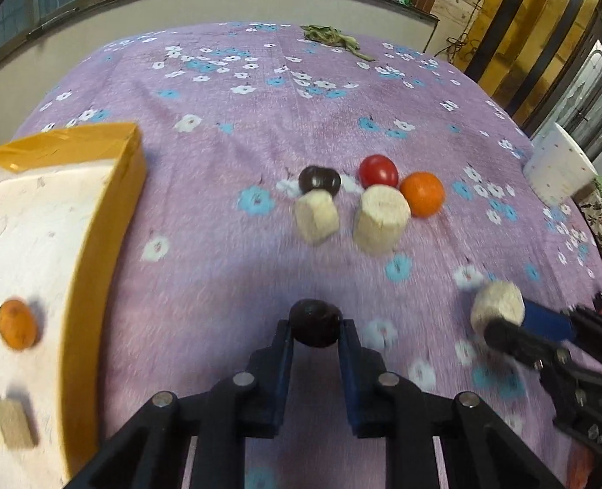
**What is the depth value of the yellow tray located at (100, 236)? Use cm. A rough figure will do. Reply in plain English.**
From the lens, the yellow tray located at (100, 236) is about 11 cm away.

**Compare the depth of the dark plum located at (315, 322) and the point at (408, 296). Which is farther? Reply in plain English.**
Of the dark plum located at (315, 322) and the point at (408, 296), the one with the larger depth is the point at (408, 296).

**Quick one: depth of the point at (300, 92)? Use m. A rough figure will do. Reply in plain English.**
Measured from the camera, the point at (300, 92) is 0.26 m away.

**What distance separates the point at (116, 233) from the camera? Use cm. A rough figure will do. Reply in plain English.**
The point at (116, 233) lies at roughly 13 cm from the camera.

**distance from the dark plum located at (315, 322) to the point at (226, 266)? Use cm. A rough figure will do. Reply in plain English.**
The estimated distance from the point at (226, 266) to the dark plum located at (315, 322) is 6 cm.

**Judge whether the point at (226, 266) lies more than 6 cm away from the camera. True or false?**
true

